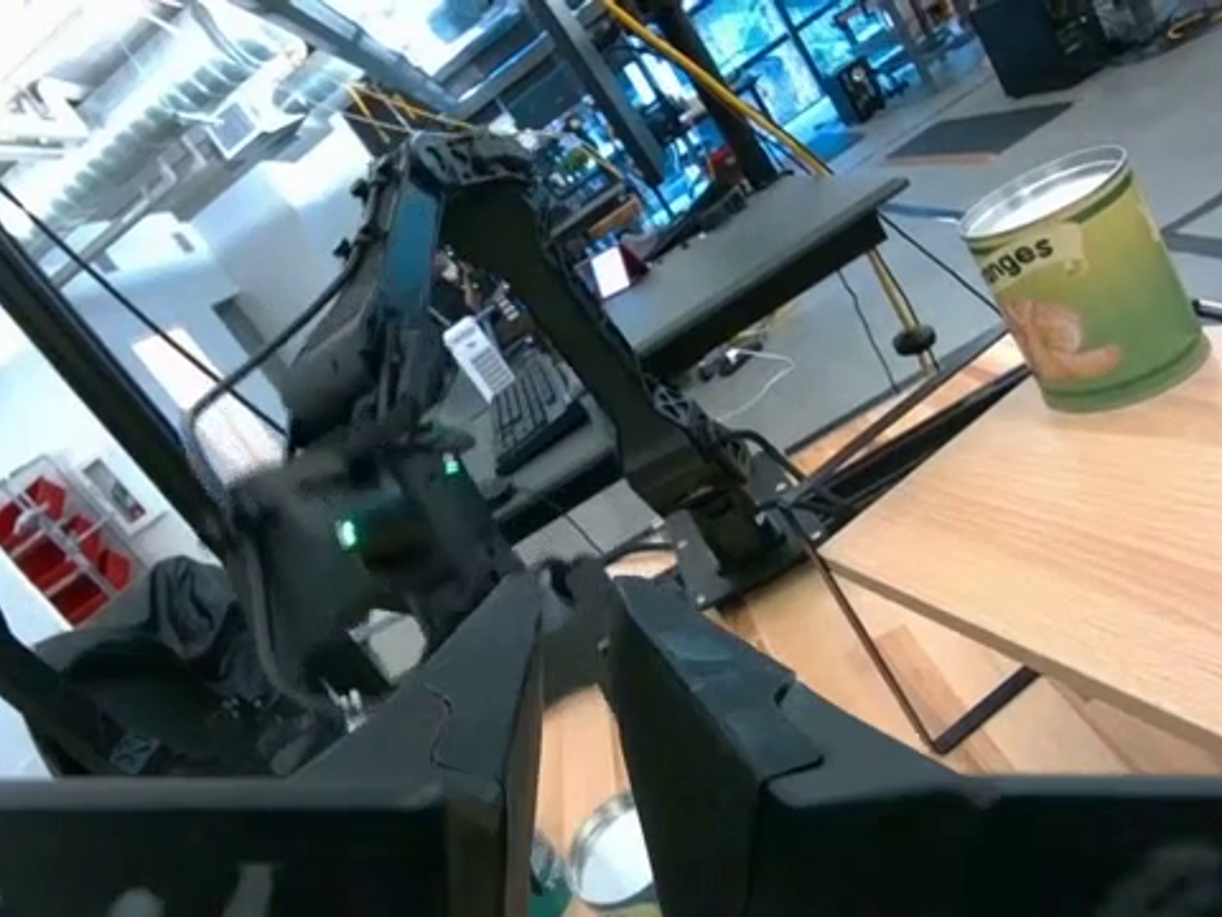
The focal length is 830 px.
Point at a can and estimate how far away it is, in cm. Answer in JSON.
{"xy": [1062, 238], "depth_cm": 35.0}
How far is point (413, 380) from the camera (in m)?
0.38
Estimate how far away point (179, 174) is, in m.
4.76
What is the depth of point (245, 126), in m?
4.76
